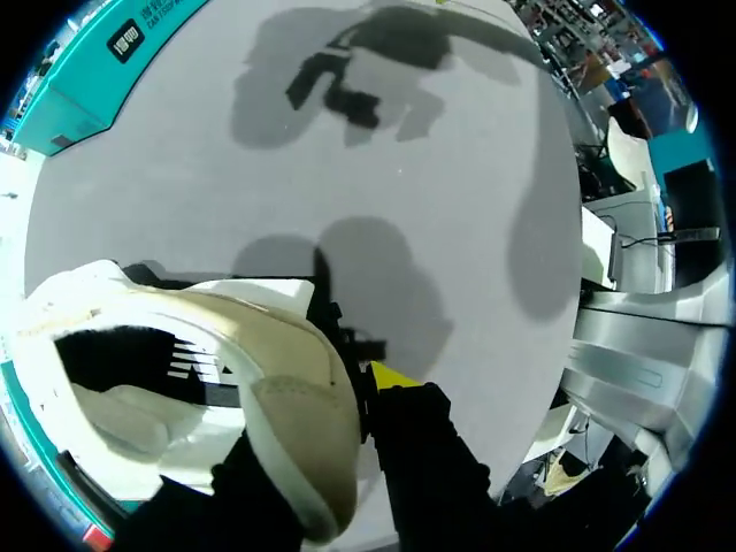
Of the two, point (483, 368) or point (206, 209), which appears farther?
point (483, 368)

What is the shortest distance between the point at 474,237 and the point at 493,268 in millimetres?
34

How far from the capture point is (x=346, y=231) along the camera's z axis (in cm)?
17.5

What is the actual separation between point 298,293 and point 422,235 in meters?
0.106

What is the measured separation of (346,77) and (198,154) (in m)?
0.150

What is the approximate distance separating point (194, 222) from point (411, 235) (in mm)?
173

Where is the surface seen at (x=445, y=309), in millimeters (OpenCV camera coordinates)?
(70, 28, 186)

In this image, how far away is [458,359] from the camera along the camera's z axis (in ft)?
0.618

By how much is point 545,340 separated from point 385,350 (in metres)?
0.186

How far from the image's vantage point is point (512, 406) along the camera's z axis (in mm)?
199

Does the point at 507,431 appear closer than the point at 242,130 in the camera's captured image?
No

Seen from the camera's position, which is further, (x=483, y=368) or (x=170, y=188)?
(x=483, y=368)

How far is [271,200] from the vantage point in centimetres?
16.8

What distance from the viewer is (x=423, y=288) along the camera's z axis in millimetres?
183

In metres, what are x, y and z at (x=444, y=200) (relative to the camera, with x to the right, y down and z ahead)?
(0.070, -0.060, 0.183)

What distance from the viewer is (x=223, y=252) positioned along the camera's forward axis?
164mm

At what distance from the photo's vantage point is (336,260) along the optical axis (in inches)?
6.88

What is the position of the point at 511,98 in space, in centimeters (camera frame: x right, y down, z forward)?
(18.5, -21.4, 19.2)

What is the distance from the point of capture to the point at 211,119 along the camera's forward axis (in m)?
0.157

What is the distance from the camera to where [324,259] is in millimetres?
174

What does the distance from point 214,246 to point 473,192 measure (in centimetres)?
21.7
